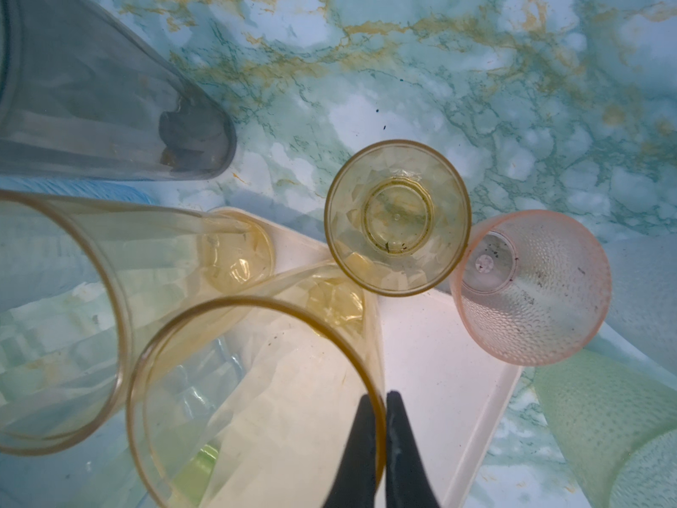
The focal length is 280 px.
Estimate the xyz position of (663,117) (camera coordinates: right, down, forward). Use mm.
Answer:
(226, -90, 166)

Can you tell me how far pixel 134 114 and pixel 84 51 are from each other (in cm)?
2.8

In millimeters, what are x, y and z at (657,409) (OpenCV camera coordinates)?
(147, 68, 114)

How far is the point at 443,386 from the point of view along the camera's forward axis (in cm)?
22.0

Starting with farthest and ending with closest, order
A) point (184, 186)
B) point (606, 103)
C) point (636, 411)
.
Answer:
point (184, 186) > point (606, 103) > point (636, 411)

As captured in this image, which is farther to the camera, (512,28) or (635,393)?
(512,28)

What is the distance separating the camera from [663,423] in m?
0.108

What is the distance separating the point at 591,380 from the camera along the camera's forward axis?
151 millimetres

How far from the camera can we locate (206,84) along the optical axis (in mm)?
233

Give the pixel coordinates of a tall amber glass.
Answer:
(254,396)

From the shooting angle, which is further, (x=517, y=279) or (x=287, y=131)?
(x=287, y=131)

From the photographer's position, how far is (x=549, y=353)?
5.24 inches

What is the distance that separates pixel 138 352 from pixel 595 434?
0.657ft

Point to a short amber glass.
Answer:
(397,218)

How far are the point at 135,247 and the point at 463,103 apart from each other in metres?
0.207

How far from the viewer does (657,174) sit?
0.562 ft

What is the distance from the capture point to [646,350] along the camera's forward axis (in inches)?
5.26

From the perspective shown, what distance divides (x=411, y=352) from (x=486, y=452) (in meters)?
0.089

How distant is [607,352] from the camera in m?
0.193
